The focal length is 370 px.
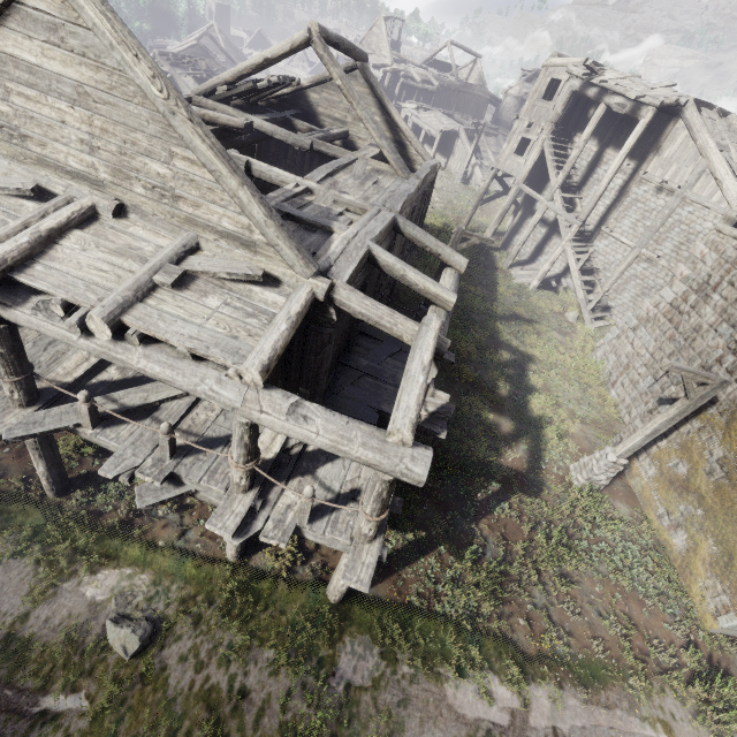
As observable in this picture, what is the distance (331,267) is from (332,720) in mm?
8351

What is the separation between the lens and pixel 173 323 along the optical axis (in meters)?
5.52

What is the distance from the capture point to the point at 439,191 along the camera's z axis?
104 ft

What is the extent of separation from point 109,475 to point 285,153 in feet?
58.8

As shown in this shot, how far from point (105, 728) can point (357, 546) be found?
497cm

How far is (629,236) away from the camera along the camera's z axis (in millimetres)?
19797

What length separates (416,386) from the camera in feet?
18.5

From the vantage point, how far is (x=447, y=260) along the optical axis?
1030 centimetres

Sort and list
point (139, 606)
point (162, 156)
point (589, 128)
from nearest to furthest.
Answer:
point (162, 156)
point (139, 606)
point (589, 128)

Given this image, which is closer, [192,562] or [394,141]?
[192,562]

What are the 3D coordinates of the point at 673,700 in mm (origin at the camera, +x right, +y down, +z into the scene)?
(6729, 7339, 8141)

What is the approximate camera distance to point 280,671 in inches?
275

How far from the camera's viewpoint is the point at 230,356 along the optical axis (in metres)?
5.42

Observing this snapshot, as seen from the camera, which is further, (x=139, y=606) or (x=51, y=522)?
(x=51, y=522)

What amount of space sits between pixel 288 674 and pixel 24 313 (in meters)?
7.72

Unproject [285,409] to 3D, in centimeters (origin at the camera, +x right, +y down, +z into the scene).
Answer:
(-123, 60, 543)

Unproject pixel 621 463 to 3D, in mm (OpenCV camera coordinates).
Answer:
(7749, 2912, 11297)

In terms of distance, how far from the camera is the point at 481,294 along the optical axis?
2023 centimetres

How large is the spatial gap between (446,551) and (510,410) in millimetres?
6652

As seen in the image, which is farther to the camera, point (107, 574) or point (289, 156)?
point (289, 156)

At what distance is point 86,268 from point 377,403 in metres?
6.17

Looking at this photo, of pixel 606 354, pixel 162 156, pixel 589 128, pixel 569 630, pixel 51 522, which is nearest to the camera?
pixel 162 156

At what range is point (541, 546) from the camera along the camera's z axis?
1029cm
